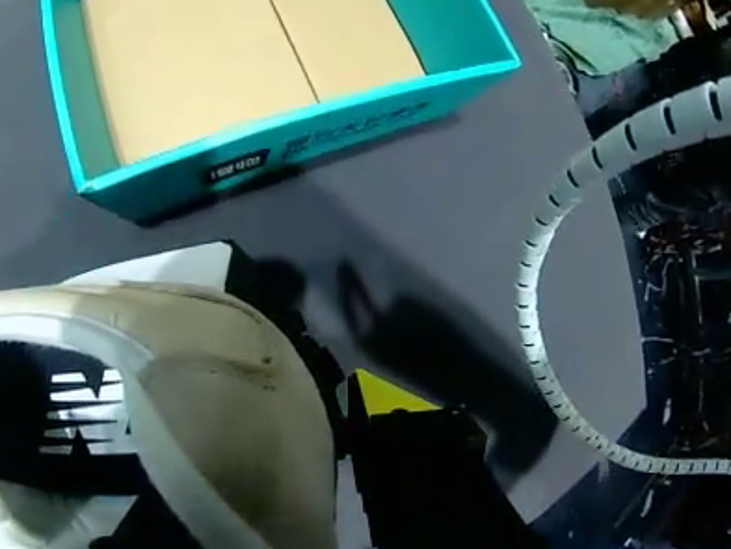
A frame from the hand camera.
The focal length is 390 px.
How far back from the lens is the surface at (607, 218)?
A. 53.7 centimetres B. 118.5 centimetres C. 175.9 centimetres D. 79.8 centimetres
A.
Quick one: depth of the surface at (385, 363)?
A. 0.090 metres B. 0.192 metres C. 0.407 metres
C.
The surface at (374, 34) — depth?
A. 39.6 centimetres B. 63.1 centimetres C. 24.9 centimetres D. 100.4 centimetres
A.
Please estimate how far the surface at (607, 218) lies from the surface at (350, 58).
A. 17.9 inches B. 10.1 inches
A.
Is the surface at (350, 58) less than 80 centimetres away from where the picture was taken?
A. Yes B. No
A.
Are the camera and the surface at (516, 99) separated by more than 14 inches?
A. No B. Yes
B.
